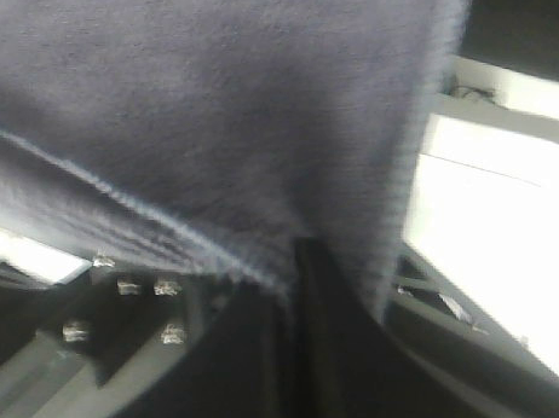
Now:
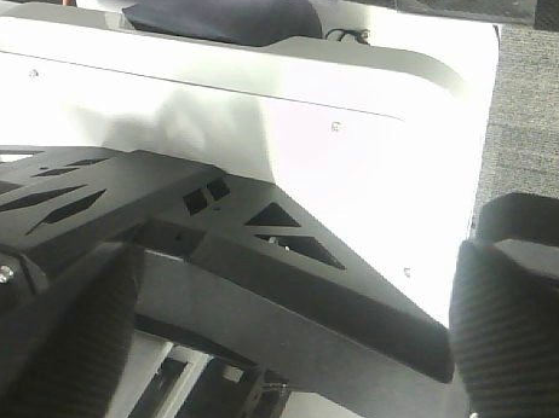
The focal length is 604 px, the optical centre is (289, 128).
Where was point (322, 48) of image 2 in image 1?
[459, 107]
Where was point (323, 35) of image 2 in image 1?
[452, 91]
